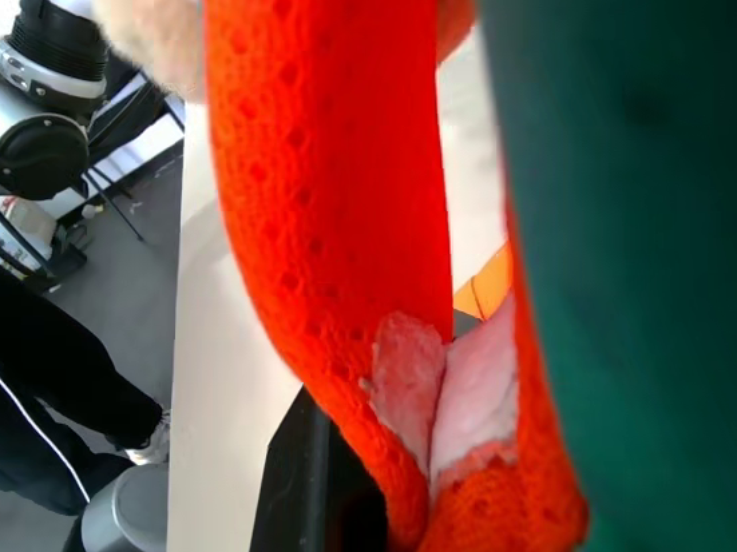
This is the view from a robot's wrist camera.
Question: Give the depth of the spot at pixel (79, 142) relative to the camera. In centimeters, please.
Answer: 32 centimeters.

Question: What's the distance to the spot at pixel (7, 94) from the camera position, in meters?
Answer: The depth is 0.30 meters.

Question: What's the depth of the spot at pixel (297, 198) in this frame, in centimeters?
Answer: 5 centimeters or so.

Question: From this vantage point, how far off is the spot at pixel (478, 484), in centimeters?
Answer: The depth is 5 centimeters.

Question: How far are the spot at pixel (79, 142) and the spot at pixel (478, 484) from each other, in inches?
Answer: That's roughly 14 inches.

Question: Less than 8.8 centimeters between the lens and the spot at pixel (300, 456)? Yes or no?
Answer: Yes.

